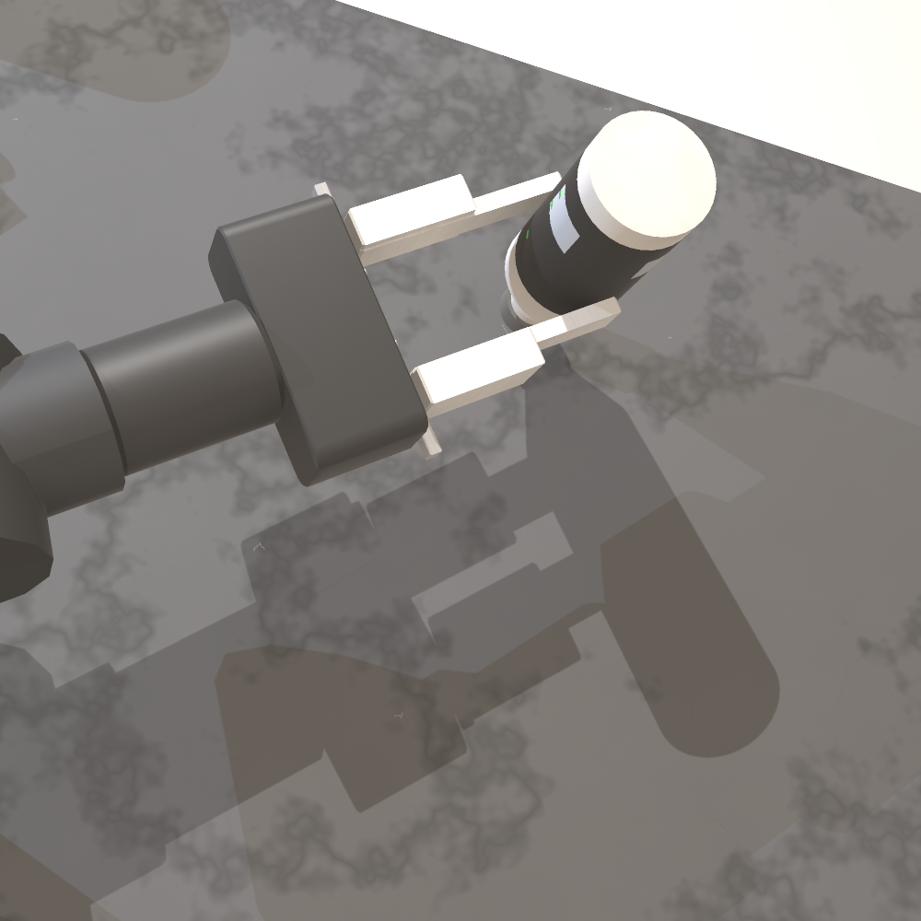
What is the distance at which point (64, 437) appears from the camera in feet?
2.068

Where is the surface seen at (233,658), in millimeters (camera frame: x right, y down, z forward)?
(-107, 94, 756)

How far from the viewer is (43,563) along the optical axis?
0.635 meters

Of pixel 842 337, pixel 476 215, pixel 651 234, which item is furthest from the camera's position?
pixel 842 337

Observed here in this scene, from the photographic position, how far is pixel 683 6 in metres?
2.033

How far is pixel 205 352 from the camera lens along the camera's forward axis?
657mm

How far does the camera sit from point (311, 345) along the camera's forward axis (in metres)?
0.675

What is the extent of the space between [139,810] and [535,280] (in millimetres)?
301

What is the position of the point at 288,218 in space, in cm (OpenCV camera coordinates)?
(-7.4, -10.4, 68.6)

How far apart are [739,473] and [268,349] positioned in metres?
0.278

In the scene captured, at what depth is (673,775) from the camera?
756 mm

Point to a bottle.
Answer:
(609, 218)

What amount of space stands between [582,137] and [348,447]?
307 mm

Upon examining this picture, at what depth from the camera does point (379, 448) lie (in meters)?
0.679

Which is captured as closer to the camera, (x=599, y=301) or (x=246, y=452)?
(x=599, y=301)

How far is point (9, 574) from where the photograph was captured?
0.638m

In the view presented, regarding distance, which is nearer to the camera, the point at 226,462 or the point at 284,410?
the point at 284,410
